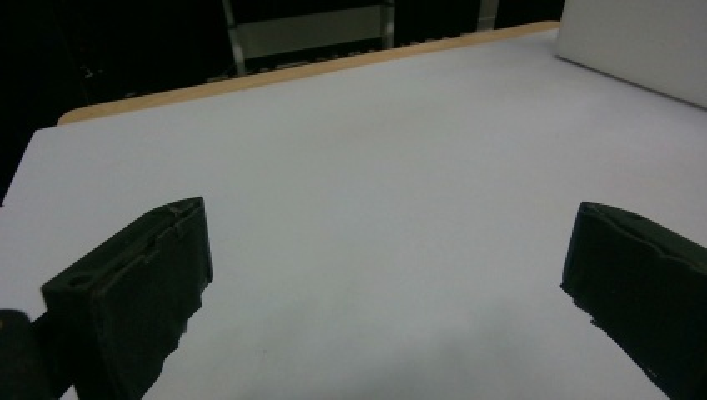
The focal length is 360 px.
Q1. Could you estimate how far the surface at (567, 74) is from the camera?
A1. About 413 millimeters.

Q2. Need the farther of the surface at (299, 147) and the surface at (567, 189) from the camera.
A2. The surface at (299, 147).

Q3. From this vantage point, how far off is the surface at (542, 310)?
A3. About 177 millimeters.

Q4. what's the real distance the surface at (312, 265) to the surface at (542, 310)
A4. About 120 millimeters.

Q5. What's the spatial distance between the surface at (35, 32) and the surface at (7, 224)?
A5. About 1125 millimeters.

